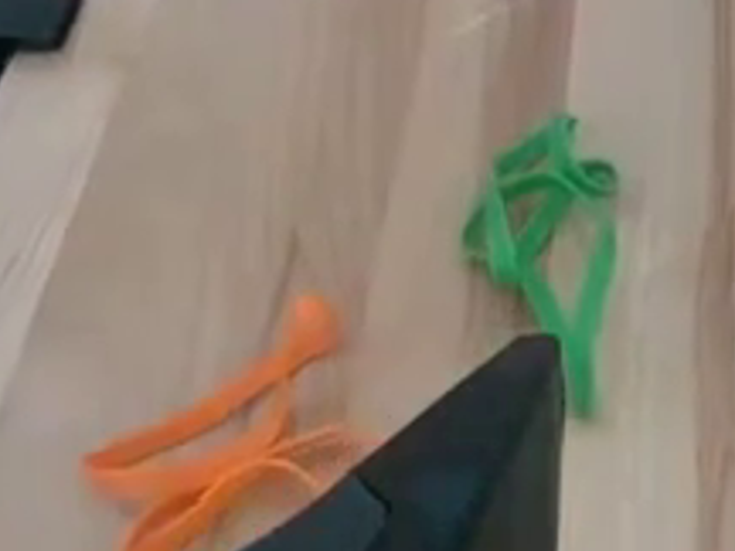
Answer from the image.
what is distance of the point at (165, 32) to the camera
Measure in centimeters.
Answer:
36.8 cm.
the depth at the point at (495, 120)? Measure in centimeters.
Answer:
31.0 cm.
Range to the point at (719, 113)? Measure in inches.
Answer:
11.3 in.
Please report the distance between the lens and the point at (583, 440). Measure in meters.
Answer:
0.253 m.
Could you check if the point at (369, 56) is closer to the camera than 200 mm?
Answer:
No.
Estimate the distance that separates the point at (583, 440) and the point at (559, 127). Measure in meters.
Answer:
0.087 m.
